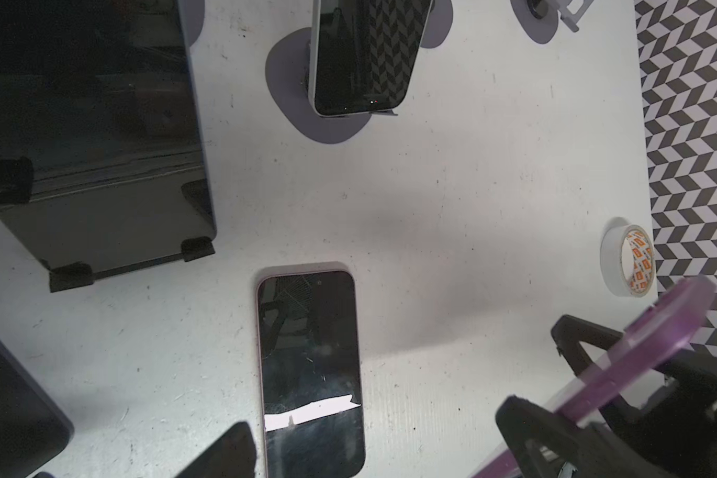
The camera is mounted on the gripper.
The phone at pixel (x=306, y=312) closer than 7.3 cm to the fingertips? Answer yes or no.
no
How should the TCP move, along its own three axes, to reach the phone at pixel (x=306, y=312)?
7.2 cm to the left, 7.1 cm down and 14.5 cm forward
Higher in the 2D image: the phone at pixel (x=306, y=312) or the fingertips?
the phone at pixel (x=306, y=312)
